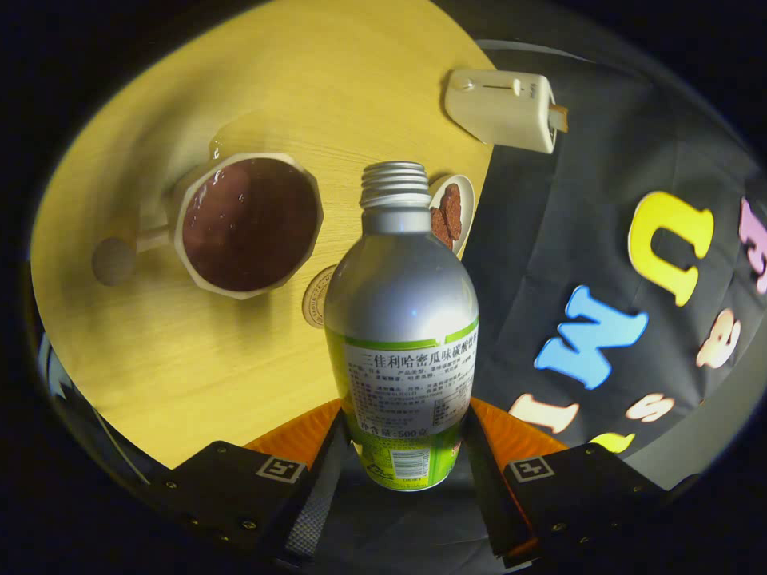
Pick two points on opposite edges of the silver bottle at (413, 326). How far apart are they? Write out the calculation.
True size ≈ 5.7 cm
Endpoints: (323, 326), (478, 326)
Apparent size = 478 - 323 = 155 px
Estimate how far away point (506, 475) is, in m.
0.066
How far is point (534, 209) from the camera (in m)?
0.635
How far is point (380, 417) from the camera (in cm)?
9.5
